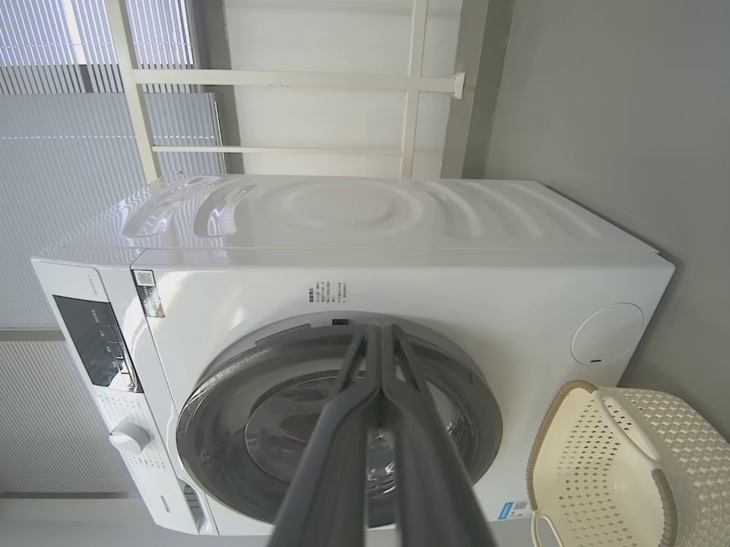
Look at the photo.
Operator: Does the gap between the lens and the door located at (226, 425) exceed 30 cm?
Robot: Yep
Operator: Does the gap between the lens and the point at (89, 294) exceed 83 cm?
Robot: Nope
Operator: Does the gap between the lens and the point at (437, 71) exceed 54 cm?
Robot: Yep
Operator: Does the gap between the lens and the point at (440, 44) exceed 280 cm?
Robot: Nope
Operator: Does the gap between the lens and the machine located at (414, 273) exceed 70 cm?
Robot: Nope
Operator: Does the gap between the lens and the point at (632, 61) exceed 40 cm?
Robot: Yep
